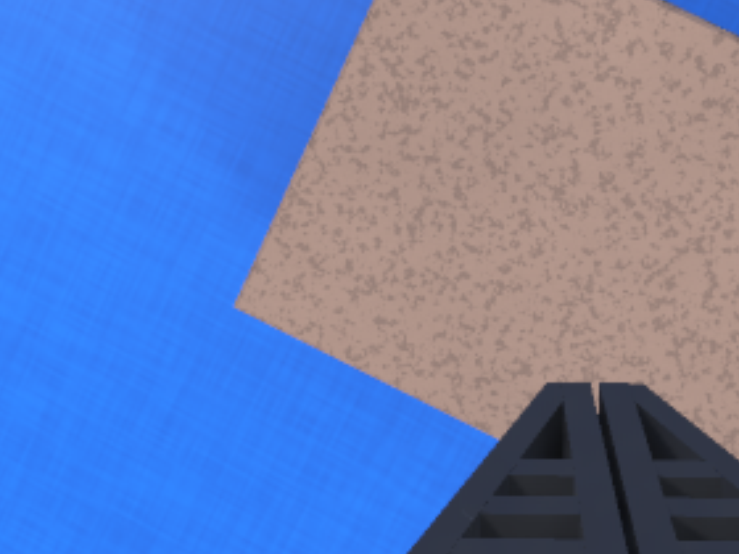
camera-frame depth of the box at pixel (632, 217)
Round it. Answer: 21 cm
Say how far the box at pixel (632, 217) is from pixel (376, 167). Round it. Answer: 4 cm
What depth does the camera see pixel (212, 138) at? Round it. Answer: 26 cm
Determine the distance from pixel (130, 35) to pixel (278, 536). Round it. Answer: 10 cm
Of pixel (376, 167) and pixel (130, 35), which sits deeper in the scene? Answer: Pixel (130, 35)
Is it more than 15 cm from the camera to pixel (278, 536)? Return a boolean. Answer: True
